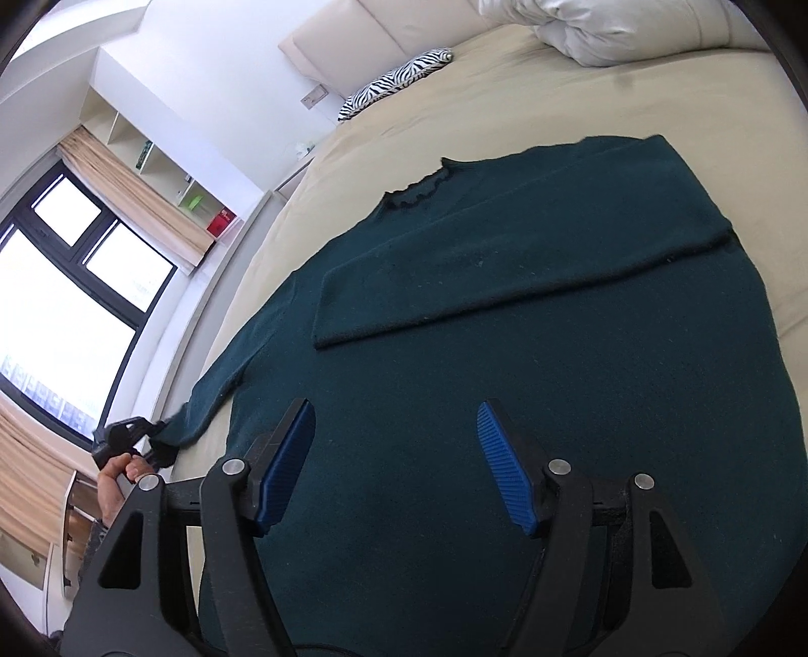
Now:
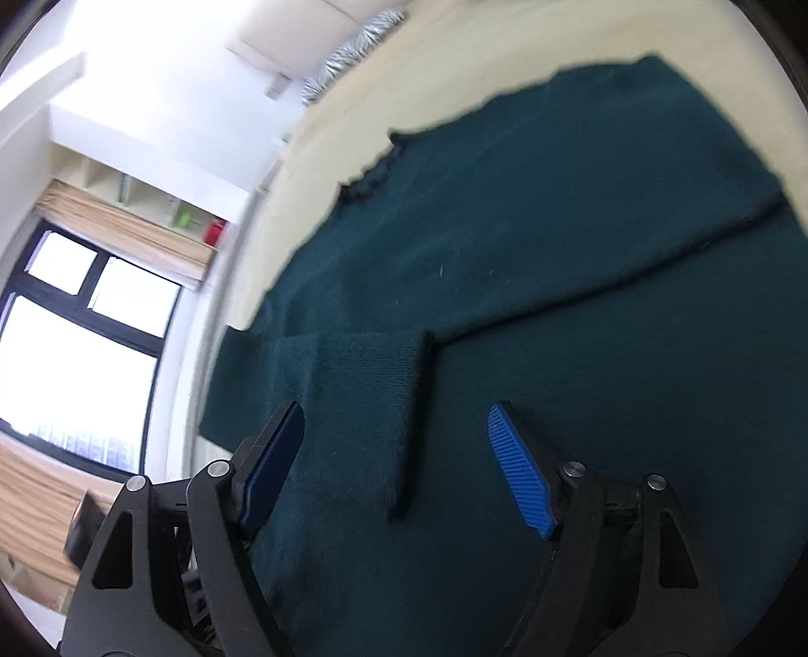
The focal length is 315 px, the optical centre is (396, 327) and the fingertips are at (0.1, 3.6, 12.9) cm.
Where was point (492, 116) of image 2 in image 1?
[530, 163]
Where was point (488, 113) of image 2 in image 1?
[527, 160]
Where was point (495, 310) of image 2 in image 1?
[522, 289]
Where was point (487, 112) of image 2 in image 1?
[526, 158]
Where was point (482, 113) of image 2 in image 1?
[523, 158]
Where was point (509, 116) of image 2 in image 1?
[544, 165]
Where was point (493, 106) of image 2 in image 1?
[532, 154]
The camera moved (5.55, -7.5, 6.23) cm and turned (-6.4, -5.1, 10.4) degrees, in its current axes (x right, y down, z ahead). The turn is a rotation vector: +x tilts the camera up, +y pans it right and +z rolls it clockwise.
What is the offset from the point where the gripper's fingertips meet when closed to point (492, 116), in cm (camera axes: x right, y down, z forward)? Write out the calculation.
Match in image 1: (530, 163)
Lens distortion: too large to triangulate
Depth: about 21.9 cm
Right of the camera: about 8.3 cm
Down from the camera: about -18.2 cm
From the fingertips = (right, down, depth) - fingertips = (8.3, -18.2, 21.9) - (0.1, 3.6, 12.9) = (8.2, -21.8, 9.0) cm
Would the fingertips close on that exact spot? no
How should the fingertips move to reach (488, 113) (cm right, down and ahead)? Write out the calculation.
Match in image 1: (527, 160)
Lens distortion: too large to triangulate
Depth: about 22.4 cm
Right of the camera: about 8.1 cm
Down from the camera: about -18.9 cm
From the fingertips = (right, down, depth) - fingertips = (8.1, -18.9, 22.4) - (0.1, 3.6, 12.9) = (8.0, -22.5, 9.5) cm
Would the fingertips close on that exact spot? no
